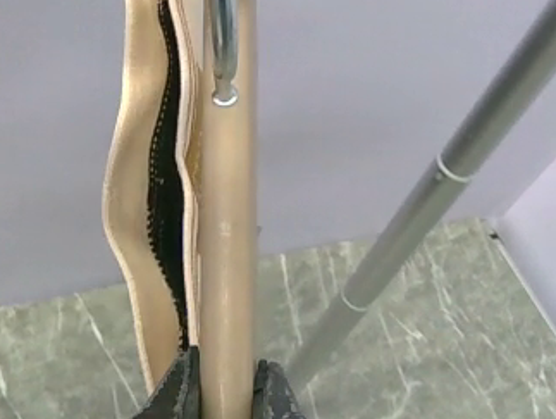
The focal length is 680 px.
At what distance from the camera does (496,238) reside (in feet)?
3.125

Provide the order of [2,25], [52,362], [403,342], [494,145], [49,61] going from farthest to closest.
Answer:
[403,342]
[52,362]
[49,61]
[2,25]
[494,145]

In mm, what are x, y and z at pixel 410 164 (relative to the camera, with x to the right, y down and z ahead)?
(148, -48, 770)

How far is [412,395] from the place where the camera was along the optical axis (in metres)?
0.728

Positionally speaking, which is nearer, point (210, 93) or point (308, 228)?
point (210, 93)

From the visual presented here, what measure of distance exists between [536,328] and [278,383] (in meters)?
0.819

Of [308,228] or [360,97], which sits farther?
[308,228]

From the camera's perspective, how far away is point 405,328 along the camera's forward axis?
2.573 ft

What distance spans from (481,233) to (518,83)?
2.199 feet

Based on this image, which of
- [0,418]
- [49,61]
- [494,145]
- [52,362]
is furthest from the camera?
[52,362]

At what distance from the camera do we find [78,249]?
0.631m

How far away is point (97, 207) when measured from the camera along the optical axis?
595 millimetres

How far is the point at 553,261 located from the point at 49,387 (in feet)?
2.219

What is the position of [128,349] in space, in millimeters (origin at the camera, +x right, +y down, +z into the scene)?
(-146, 136, 646)

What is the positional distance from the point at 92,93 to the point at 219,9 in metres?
0.396

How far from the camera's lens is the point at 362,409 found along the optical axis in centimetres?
69.4

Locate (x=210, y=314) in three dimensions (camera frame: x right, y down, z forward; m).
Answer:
(-0.012, 0.019, 0.122)

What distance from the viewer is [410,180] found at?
31.44 inches

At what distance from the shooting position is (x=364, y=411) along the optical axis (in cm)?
69.4

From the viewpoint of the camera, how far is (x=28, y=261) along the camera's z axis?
613mm

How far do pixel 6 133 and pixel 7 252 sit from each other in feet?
0.471

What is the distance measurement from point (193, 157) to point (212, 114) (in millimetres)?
18

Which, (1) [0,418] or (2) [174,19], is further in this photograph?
(1) [0,418]
